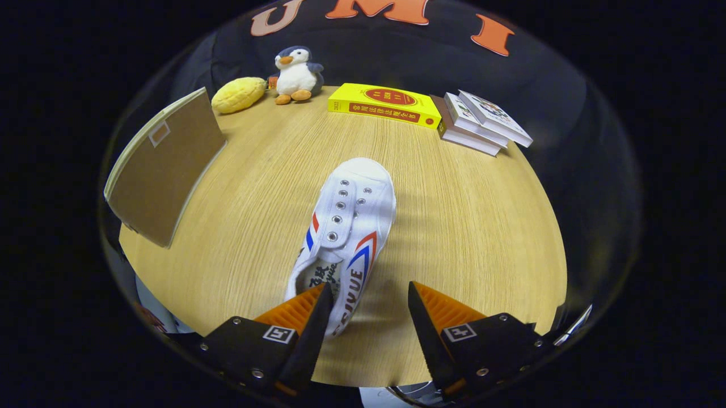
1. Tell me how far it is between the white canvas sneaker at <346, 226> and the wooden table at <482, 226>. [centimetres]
Best guess: 20.8 cm.
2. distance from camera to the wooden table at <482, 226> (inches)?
Around 9.6 in.
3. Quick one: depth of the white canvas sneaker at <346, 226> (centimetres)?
16.9 cm from the camera.
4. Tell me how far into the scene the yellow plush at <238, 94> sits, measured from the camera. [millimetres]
Maybe 302 mm.
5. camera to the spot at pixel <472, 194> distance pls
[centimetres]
Somewhere near 28.0 cm.
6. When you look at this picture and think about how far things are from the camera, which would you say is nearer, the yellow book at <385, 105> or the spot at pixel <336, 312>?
The spot at pixel <336, 312> is nearer.
